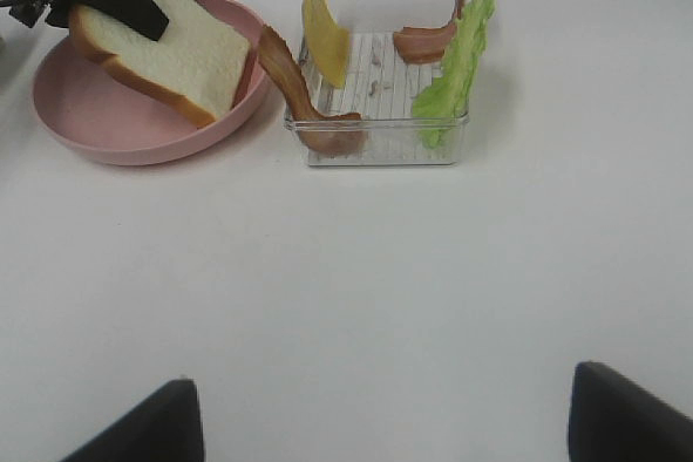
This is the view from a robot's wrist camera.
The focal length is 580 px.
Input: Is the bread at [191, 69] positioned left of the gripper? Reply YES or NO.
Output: YES
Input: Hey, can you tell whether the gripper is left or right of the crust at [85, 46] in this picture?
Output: Right
